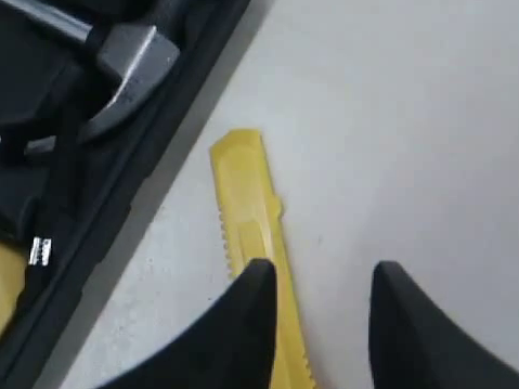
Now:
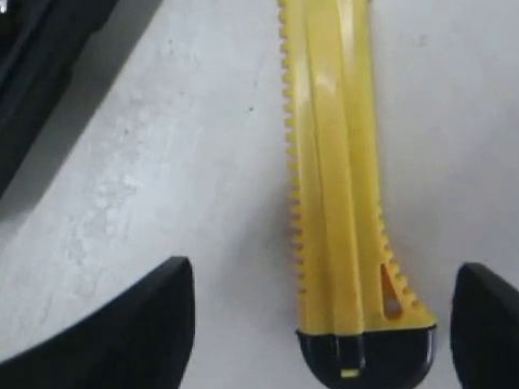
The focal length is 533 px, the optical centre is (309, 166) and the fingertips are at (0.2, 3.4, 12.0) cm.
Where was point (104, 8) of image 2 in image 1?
[105, 246]
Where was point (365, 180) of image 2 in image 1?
[292, 340]
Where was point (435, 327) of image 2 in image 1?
out of view
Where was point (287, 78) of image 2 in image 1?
[232, 276]
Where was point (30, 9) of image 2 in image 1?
[61, 258]
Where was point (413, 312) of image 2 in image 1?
out of view
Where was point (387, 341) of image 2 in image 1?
out of view
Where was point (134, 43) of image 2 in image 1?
[125, 265]
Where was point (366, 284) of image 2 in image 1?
out of view
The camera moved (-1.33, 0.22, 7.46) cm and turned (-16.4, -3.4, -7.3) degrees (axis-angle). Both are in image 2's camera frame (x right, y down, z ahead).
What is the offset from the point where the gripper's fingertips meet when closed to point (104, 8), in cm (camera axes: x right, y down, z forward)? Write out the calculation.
In image 1: (105, 246)
Lens distortion: small
With the camera's turn undone = (105, 246) rotated by (16.4, 3.4, 7.3) degrees = (141, 68)
Disparity in y = 68 − 8 = 60 px
Pixels from centre = 68 − 166 = -98 px
Depth = (focal length × move down − pixels from centre × move ahead) / disparity = (533 × 0.22 − (-98) × 7.46) / 60 = (117.26 − (-731.08)) / 60 = 848.34 / 60 = 14.1 cm
Right of the camera = (x − centre x) × depth / focal length = (104 − 309) × 14.1 / 533 = -5.4 cm
Down from the camera = (y − centre y) × depth / focal length = (8 − 166) × 14.1 / 533 = -4.2 cm
Offset = (right, down, depth) − fingertips = (-5.4, -4.2, 14.1) − (0.2, 3.4, 12.0) = (-5.6, -7.6, 2.1) cm
Between the fingers? no
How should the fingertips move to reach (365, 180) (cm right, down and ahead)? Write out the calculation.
In image 1: (292, 340)
Lens distortion: small
With the camera's turn undone = (292, 340) rotated by (16.4, 3.4, 7.3) degrees = (312, 181)
Disparity in x = 312 − 365 = -53 px
Pixels from centre = 312 − 309 = 3 px
Depth = (focal length × move right − pixels from centre × move ahead) / disparity = (533 × (-1.33) − 3 × 7.46) / (-53) = (-708.89 − 22.38) / (-53) = -731.27 / (-53) = 13.8 cm
Right of the camera = (x − centre x) × depth / focal length = (365 − 309) × 13.8 / 533 = 1.4 cm
Down from the camera = (y − centre y) × depth / focal length = (180 − 166) × 13.8 / 533 = 0.4 cm
Offset = (right, down, depth) − fingertips = (1.4, 0.4, 13.8) − (0.2, 3.4, 12.0) = (1.2, -3.0, 1.8) cm
Between the fingers? no
